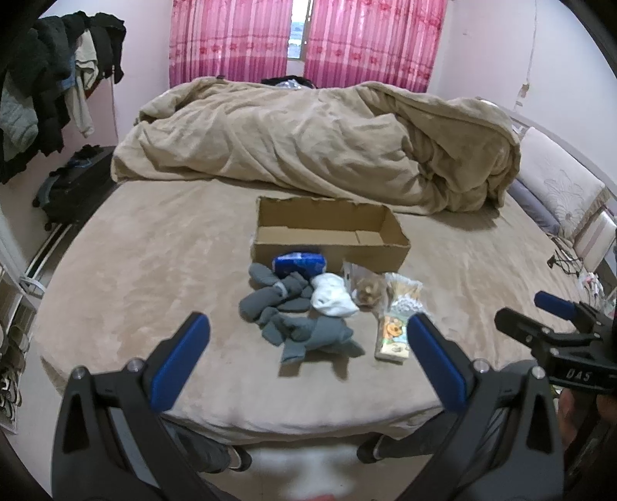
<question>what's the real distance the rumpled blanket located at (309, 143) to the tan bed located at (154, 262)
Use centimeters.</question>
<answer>40.9 centimetres</answer>
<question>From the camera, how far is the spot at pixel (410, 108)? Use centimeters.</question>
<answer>48.4 centimetres</answer>
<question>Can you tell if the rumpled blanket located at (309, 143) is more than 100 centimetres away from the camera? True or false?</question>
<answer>False</answer>
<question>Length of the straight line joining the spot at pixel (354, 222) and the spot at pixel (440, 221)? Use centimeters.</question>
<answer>30.6 centimetres</answer>
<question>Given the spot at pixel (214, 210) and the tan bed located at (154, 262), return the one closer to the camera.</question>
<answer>The tan bed located at (154, 262)</answer>
